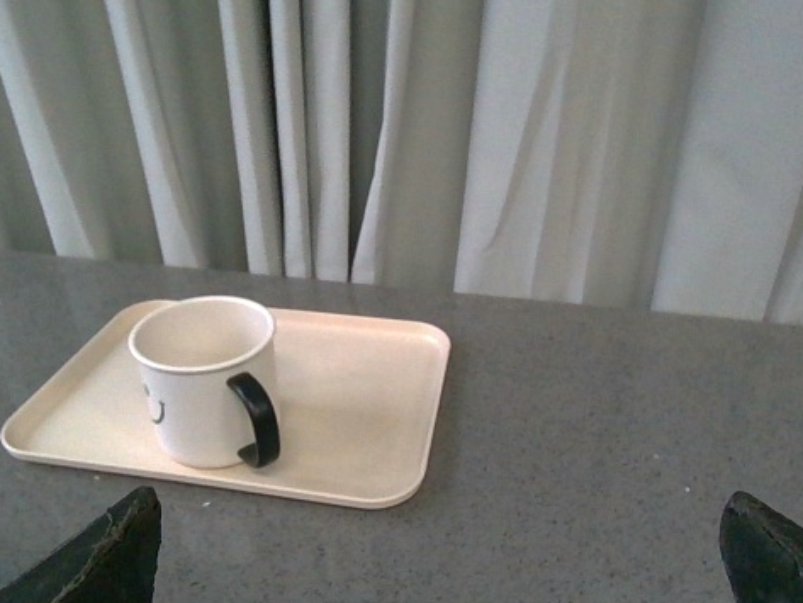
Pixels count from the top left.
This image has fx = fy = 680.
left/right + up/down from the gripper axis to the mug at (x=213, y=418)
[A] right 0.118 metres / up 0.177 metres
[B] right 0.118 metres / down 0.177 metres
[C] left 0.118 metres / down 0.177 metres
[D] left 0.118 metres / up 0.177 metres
[C] left 0.118 metres / down 0.177 metres
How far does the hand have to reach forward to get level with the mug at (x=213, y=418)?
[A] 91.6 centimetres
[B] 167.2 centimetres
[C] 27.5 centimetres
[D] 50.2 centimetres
[C] 27.5 centimetres
